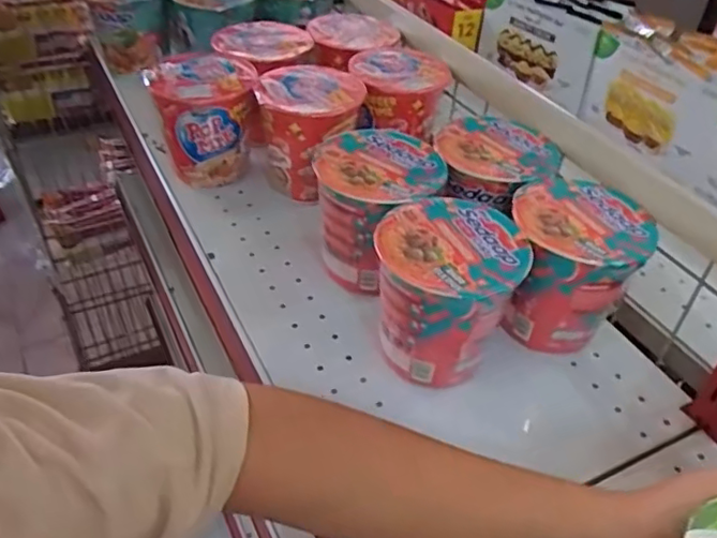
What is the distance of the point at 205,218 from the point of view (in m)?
0.625

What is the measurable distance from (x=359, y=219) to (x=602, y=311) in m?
0.199

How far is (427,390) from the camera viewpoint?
490 mm

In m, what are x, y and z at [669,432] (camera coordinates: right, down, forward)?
(0.229, 0.121, 0.473)

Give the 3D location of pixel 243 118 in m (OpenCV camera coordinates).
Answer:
(-0.111, -0.145, 0.619)

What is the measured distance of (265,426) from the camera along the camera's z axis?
361mm

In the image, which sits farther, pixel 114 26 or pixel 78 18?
pixel 78 18

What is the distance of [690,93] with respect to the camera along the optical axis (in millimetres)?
659

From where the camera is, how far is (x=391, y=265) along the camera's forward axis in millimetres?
429

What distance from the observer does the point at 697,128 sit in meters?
0.661

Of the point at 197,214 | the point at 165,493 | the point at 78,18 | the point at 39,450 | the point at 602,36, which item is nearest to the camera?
the point at 39,450

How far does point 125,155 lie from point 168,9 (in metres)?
0.553

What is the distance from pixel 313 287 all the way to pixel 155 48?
419 millimetres

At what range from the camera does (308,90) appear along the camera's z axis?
61.4 centimetres

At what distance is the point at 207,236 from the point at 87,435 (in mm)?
338

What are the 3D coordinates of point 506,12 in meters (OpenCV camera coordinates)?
(0.191, -0.331, 0.826)

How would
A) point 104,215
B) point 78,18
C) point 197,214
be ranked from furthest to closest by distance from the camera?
point 104,215
point 78,18
point 197,214

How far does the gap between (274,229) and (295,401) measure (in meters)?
0.270

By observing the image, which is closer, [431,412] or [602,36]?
[431,412]

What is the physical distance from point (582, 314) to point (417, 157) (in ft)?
0.592

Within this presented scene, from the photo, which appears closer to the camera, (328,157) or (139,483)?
(139,483)

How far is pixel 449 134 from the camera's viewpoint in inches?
22.08

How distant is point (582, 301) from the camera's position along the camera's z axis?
1.562 feet
